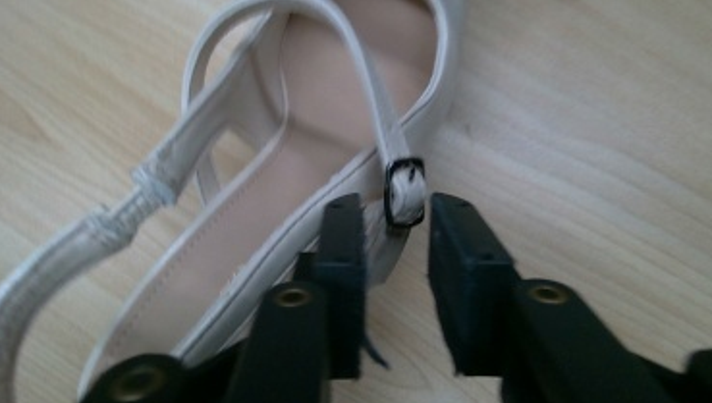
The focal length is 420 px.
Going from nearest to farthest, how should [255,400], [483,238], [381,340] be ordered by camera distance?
[255,400], [483,238], [381,340]

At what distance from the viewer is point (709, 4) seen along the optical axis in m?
0.188

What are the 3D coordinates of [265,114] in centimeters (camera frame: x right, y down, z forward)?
(-3.9, -3.7, 18.0)

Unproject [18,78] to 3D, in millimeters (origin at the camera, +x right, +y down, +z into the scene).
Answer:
(-150, -55, 187)

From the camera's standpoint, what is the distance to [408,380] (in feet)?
0.561

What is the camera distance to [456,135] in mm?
182

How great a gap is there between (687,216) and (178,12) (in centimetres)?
24.2

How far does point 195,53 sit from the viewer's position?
18.2 centimetres

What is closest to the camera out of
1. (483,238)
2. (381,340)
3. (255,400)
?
(255,400)

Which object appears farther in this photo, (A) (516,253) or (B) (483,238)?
(A) (516,253)

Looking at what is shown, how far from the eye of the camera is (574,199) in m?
0.178

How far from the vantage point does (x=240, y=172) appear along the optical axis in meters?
0.182

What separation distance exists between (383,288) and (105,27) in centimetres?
17.0

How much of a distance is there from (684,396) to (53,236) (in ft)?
0.701

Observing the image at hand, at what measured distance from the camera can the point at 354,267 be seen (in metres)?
0.073

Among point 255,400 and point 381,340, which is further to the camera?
point 381,340

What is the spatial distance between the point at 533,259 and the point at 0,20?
0.259 metres

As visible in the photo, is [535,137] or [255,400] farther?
[535,137]

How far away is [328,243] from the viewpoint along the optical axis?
0.081 metres

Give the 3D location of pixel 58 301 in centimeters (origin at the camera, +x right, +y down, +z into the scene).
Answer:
(-12.5, 4.2, 17.6)

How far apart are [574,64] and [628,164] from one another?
50 mm

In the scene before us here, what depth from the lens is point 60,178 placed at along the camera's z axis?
18.2 cm
